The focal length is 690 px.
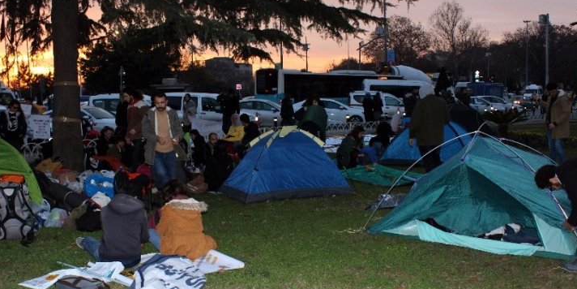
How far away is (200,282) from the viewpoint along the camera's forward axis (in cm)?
599

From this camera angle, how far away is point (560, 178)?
20.9 ft

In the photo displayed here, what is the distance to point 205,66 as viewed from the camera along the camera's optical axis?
74.7 m

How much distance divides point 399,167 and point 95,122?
10089mm

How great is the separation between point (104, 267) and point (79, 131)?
6.25 m

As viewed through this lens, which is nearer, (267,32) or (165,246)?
(165,246)

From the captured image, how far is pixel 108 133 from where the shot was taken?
1406 centimetres

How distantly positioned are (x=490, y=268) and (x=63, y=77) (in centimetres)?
791

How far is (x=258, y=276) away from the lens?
21.3ft

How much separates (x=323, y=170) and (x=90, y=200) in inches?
157

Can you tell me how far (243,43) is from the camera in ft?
32.6

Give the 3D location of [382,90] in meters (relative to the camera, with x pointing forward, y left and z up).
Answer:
(36.91, -5.03, 2.87)

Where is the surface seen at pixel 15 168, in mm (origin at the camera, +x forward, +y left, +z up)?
(9307, 3743, -327)

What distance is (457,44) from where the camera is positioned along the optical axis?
65.9m

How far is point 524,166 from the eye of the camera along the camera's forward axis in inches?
322

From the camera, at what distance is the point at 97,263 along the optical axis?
21.3 ft

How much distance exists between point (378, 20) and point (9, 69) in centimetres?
659

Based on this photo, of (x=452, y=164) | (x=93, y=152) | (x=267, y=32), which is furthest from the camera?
(x=93, y=152)

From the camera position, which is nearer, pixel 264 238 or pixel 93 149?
pixel 264 238

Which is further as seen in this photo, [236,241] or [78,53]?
[78,53]

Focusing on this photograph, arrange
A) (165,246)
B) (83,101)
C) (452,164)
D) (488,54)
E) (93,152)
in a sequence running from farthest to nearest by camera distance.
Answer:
(488,54) → (83,101) → (93,152) → (452,164) → (165,246)

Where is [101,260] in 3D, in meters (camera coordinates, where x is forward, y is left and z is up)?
(6.63, 1.82, -1.13)

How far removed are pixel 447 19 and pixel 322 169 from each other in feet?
187
